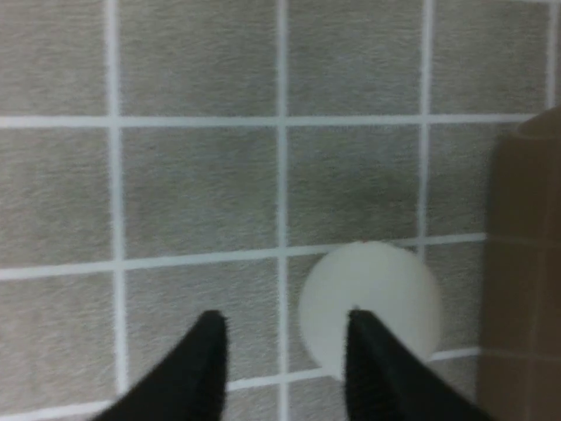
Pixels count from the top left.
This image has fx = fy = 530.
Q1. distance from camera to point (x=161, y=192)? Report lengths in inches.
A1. Approx. 6.1 in.

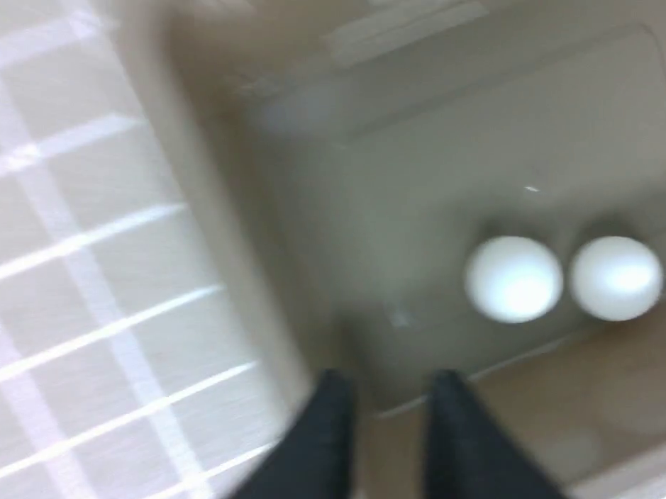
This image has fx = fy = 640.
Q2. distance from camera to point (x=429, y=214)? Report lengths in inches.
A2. Approx. 12.3 in.

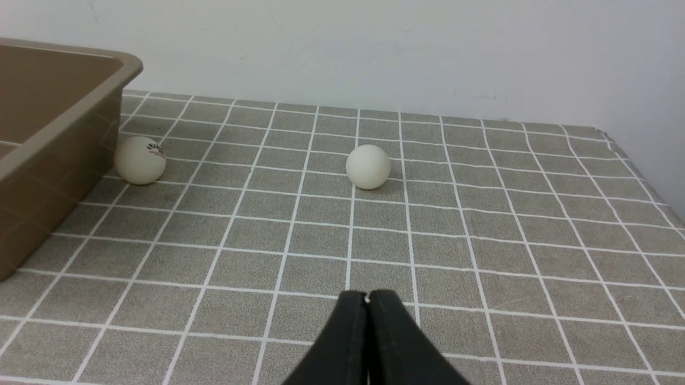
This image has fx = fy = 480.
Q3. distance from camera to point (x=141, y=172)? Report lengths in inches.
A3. Approx. 15.7 in.

